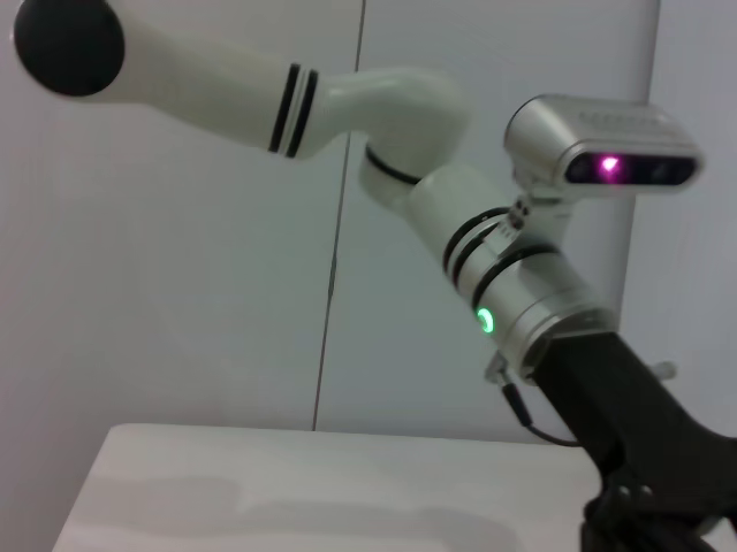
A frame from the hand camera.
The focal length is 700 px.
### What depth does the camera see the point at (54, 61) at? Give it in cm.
About 39 centimeters

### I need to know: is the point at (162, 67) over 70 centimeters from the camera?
No

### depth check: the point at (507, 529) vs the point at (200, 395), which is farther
The point at (200, 395)

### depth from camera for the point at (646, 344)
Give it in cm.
About 81 centimeters

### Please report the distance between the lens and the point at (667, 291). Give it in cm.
About 78 centimeters

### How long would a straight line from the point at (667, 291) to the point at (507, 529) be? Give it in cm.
About 36 centimeters

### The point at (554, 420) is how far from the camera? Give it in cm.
About 87 centimeters

